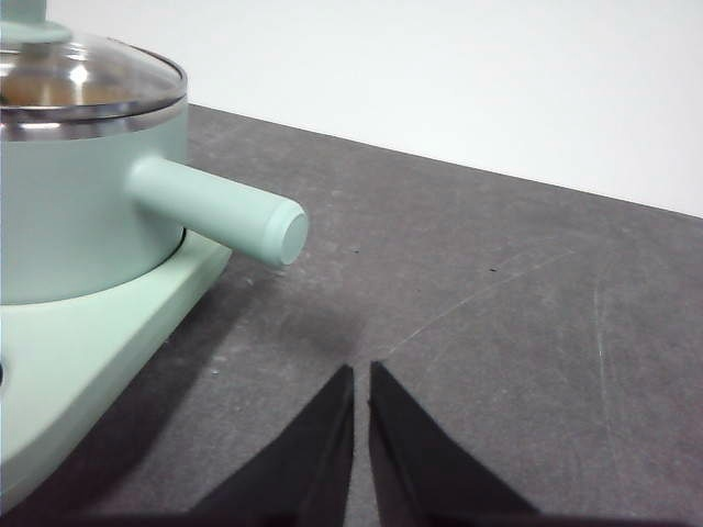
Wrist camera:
Give the 3D distance separating pixel (408, 496) and pixel (544, 191). [millimetres]
Answer: Approximately 669 millimeters.
is pixel (544, 191) nearer to camera compared to pixel (52, 467)
Write 1 for yes and 0 for no.
Answer: 0
How far is pixel (408, 496) from where the picture was taken? [millimetres]
Answer: Approximately 73 millimeters.
Please tell me whether pixel (514, 195) or pixel (248, 317) is farther from the camera.
Answer: Pixel (514, 195).
How far away does pixel (646, 436) sit from the point where this was shot? [millimetres]
Answer: Approximately 311 millimeters.
How far do you reckon pixel (646, 436) is from pixel (514, 195)? [millimetres]
Answer: Approximately 389 millimeters.
